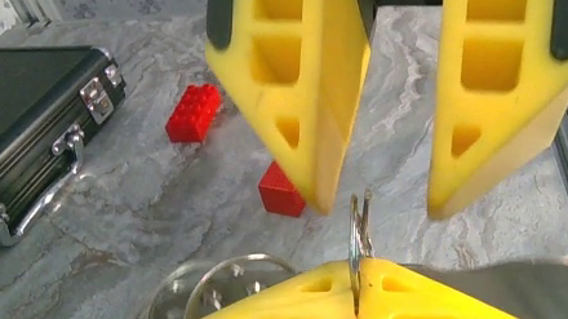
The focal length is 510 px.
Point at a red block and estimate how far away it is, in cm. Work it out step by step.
Pixel: (189, 124)
Opposite edges: (177, 105), (210, 122)
Size in the image = sqrt((210 - 177)^2 + (122 - 105)^2) = 37 px
Real size ≈ 3.6 cm
Distance = focal length * real size / size in the image = 510 * 3.6 / 37 = 49.6 cm
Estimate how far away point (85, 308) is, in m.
0.347
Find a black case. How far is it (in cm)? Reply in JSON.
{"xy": [10, 113], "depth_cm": 42.8}
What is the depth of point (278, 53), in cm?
10.5
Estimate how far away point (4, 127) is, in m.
0.413
